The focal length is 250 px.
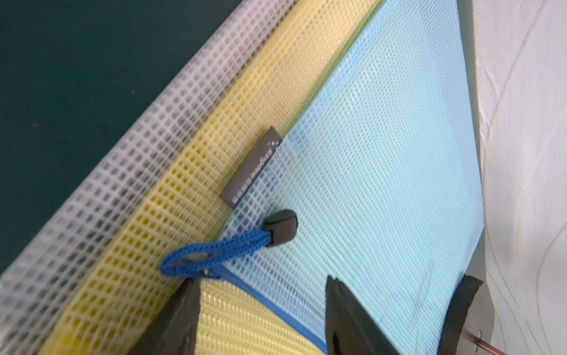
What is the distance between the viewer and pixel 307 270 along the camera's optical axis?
0.446 ft

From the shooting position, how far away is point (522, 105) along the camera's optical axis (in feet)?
0.88

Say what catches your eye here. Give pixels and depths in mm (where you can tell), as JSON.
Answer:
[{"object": "small dark grey tag", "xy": [253, 167], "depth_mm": 97}, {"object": "light blue mesh document bag", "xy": [374, 168]}, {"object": "yellow bag", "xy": [219, 121], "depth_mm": 87}]

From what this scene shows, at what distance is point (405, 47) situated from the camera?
0.498 ft

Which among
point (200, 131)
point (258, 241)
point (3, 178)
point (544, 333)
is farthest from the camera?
point (544, 333)

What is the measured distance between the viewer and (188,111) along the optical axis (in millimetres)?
79

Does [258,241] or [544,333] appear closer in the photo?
[258,241]

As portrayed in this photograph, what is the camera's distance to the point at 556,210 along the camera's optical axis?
32.0 centimetres

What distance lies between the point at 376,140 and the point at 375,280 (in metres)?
0.09

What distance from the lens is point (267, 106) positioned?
3.86 inches

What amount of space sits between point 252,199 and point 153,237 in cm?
3.8

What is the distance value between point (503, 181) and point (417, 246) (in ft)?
0.67

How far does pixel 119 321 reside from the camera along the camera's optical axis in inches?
3.11

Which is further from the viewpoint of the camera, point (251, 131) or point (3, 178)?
point (251, 131)

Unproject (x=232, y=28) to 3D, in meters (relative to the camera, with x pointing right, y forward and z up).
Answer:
(-0.018, 0.082, 0.049)

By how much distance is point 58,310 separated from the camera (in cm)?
6.8

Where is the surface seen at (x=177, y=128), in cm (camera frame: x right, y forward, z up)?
(-3.5, 7.8, 1.5)

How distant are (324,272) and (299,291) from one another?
1.9 cm
